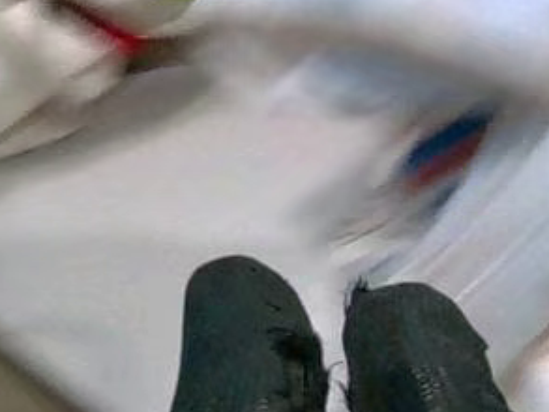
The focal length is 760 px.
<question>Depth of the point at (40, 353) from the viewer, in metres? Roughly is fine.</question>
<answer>Its depth is about 0.27 metres.</answer>
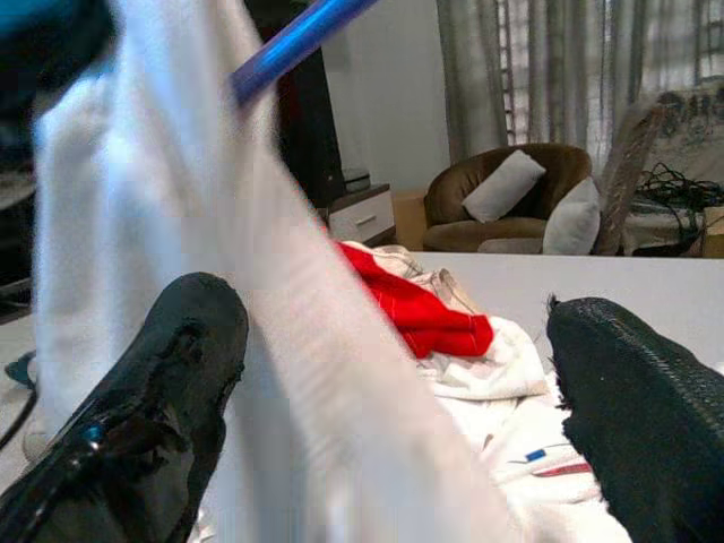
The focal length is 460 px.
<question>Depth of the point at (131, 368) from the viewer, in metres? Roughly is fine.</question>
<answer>Its depth is about 0.06 metres.</answer>
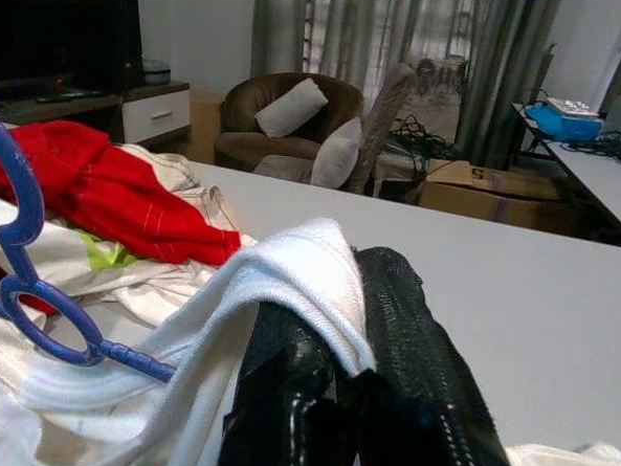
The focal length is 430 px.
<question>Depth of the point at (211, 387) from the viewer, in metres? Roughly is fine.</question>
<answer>Its depth is about 0.09 metres.</answer>
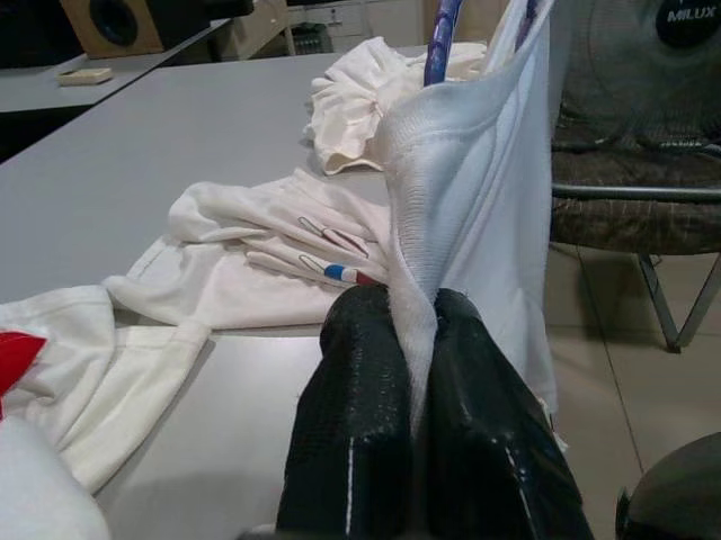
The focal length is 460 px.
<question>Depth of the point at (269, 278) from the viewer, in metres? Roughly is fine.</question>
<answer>Its depth is about 0.37 metres.</answer>
